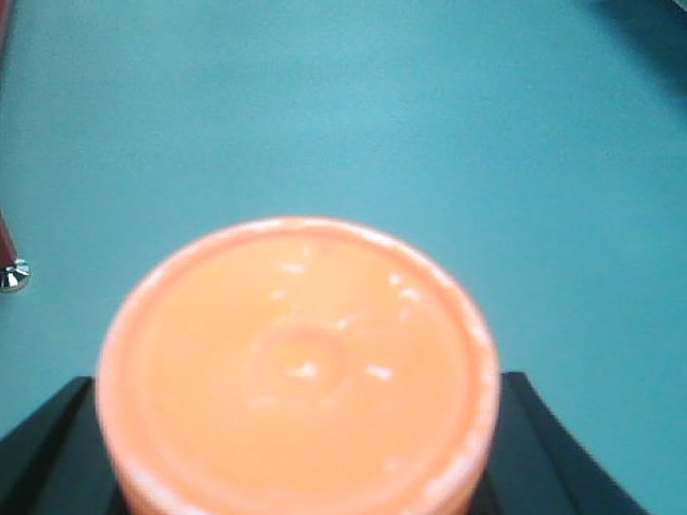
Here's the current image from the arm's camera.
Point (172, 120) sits 1.77 meters from the camera.
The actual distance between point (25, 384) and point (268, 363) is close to 1.30 meters.
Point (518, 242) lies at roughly 1.55 meters from the camera.
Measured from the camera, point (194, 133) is 1.73 meters away.
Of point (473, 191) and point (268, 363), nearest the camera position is point (268, 363).
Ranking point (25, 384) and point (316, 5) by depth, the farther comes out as point (316, 5).
